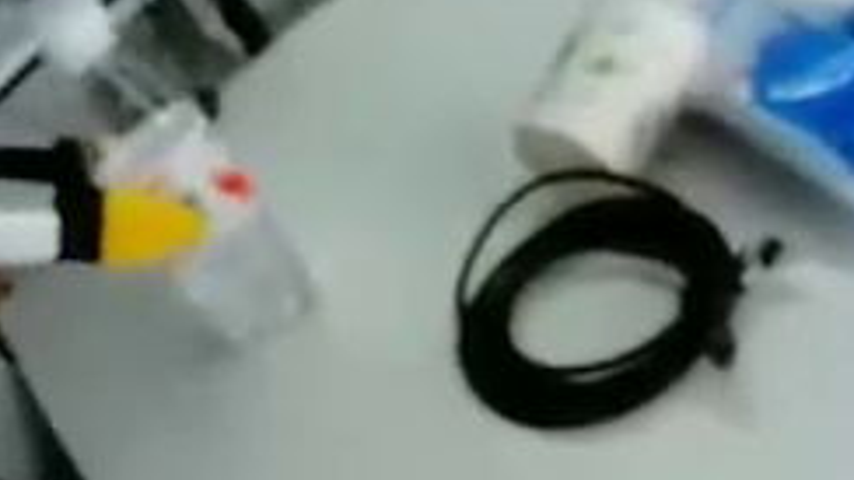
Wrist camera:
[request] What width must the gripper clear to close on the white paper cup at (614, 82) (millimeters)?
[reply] 55 mm
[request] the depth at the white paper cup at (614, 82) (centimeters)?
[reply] 29.6 cm
